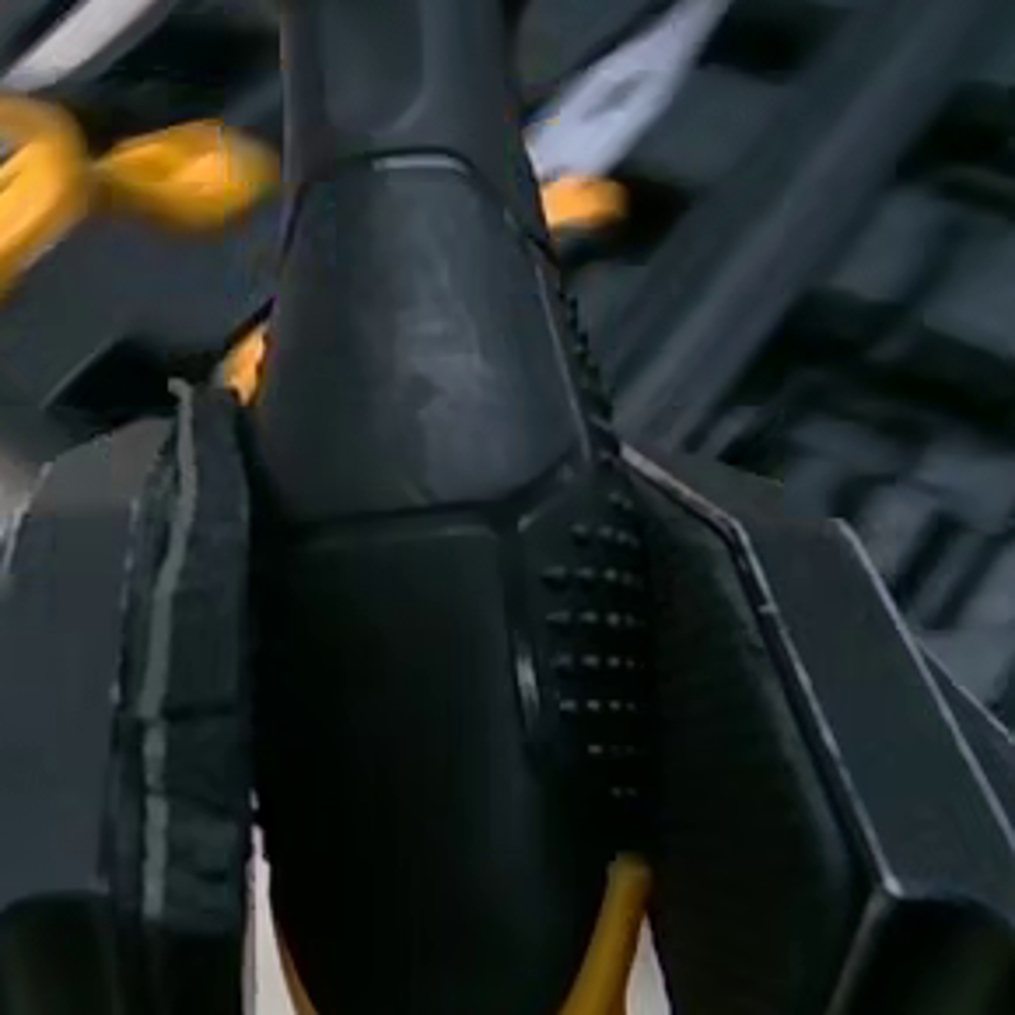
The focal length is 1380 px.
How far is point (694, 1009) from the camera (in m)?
0.07
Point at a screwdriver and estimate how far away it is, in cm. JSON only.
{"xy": [449, 565], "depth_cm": 7.7}
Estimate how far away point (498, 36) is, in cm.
9.7
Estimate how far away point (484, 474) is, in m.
0.08
